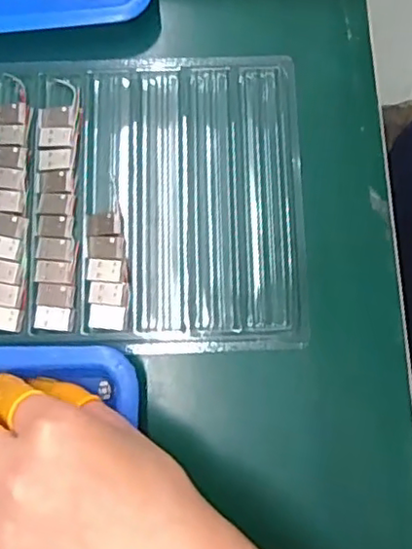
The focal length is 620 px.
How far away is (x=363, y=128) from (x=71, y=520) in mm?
246

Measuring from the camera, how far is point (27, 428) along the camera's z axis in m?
0.263

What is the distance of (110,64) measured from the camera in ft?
1.158

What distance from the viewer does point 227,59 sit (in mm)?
351

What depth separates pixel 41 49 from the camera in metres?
0.359

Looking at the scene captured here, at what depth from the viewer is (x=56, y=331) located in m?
0.339

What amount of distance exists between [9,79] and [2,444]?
19.9cm

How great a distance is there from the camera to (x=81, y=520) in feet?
0.829

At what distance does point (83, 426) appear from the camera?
0.267 m

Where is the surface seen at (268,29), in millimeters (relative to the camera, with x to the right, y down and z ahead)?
(39, -153, 370)

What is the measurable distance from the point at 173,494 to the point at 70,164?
0.178 meters

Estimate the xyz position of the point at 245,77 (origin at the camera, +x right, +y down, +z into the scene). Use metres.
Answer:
(0.023, -0.114, 0.348)

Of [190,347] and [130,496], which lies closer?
[130,496]

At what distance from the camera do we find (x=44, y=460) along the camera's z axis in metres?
0.252

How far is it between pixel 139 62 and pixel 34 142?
0.252 feet

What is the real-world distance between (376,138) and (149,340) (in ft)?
0.556

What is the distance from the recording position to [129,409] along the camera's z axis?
0.315m

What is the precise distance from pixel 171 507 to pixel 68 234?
0.487ft

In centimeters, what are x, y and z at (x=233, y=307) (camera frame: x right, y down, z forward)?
(1.5, 1.6, 34.3)
